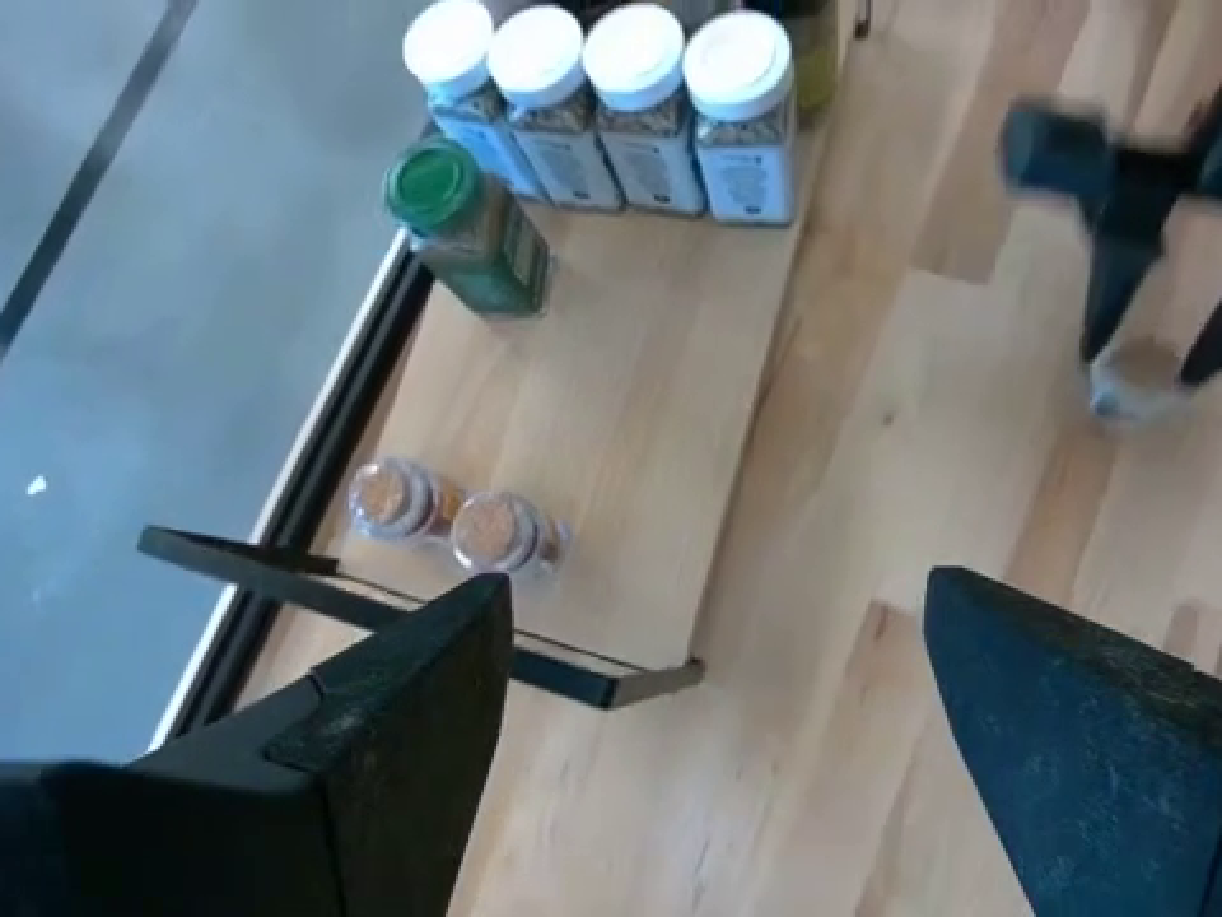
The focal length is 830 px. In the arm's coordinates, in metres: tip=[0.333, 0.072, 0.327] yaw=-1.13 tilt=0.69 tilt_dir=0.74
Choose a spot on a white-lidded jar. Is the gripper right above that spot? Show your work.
White-lidded jar: at (737, 62)
Where the gripper would land: (815, 691)
Error right in the picture: about -0.005 m
Error up in the picture: about 0.220 m
Picture right, in the arm's axes = (cos(yaw), sin(yaw)) = (cos(-1.13), sin(-1.13)) = (0.427, -0.904)
Picture up, in the arm's axes = (-sin(yaw), cos(yaw)) = (0.904, 0.427)
Move = error right * picture right + error up * picture up = -0.005 * (0.427, -0.904) + 0.220 * (0.904, 0.427) = (0.197, 0.098) m
Goal = tip + move = (0.333, 0.072) + (0.197, 0.098) = (0.530, 0.170) m
Distance to move = sqrt(0.197^2 + 0.098^2) = 0.220 m
Lined up (within 0.02 m)? 0.220 >= 0.02, so no
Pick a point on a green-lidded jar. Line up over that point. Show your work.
Green-lidded jar: at (482, 250)
Where the gripper would land: (815, 691)
Error right in the picture: about -0.131 m
Error up in the picture: about 0.193 m
Picture right, in the arm's axes = (cos(yaw), sin(yaw)) = (cos(-1.13), sin(-1.13)) = (0.427, -0.904)
Picture up, in the arm's axes = (-sin(yaw), cos(yaw)) = (0.904, 0.427)
Move = error right * picture right + error up * picture up = -0.131 * (0.427, -0.904) + 0.193 * (0.904, 0.427) = (0.119, 0.201) m
Goal = tip + move = (0.333, 0.072) + (0.119, 0.201) = (0.452, 0.273) m
Distance to move = sqrt(0.119^2 + 0.201^2) = 0.234 m
Already lined up (within 0.02 m)? 0.234 >= 0.02, so no
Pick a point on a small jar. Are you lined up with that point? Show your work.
Small jar: at (505, 533)
Where the gripper would land: (815, 691)
Error right in the picture: about -0.131 m
Error up in the picture: about 0.069 m
Picture right, in the arm's axes = (cos(yaw), sin(yaw)) = (cos(-1.13), sin(-1.13)) = (0.427, -0.904)
Picture up, in the arm's axes = (-sin(yaw), cos(yaw)) = (0.904, 0.427)
Move = error right * picture right + error up * picture up = -0.131 * (0.427, -0.904) + 0.069 * (0.904, 0.427) = (0.006, 0.148) m
Goal = tip + move = (0.333, 0.072) + (0.006, 0.148) = (0.339, 0.220) m
Distance to move = sqrt(0.006^2 + 0.148^2) = 0.148 m
Lined up (within 0.02 m)? 0.148 >= 0.02, so no
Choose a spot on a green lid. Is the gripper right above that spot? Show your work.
Green lid: at (436, 182)
Where the gripper would land: (815, 691)
Error right in the picture: about -0.140 m
Error up in the picture: about 0.210 m
Picture right, in the arm's axes = (cos(yaw), sin(yaw)) = (cos(-1.13), sin(-1.13)) = (0.427, -0.904)
Picture up, in the arm's axes = (-sin(yaw), cos(yaw)) = (0.904, 0.427)
Move = error right * picture right + error up * picture up = -0.140 * (0.427, -0.904) + 0.210 * (0.904, 0.427) = (0.130, 0.216) m
Goal = tip + move = (0.333, 0.072) + (0.130, 0.216) = (0.463, 0.288) m
Distance to move = sqrt(0.130^2 + 0.216^2) = 0.252 m
Lined up (within 0.02 m)? 0.252 >= 0.02, so no
